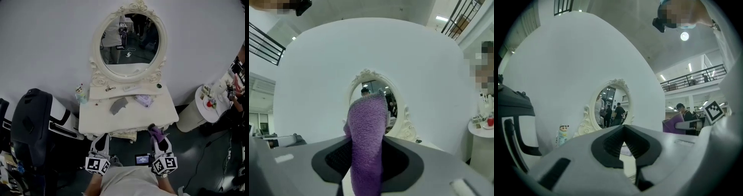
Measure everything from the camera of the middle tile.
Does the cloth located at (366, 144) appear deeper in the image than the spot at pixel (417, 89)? no
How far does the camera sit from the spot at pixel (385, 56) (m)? 0.770
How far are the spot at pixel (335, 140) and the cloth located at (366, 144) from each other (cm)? 3.8
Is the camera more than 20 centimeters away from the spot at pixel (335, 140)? no
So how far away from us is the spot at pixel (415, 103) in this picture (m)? 0.644
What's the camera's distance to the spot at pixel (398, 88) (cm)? 68.5
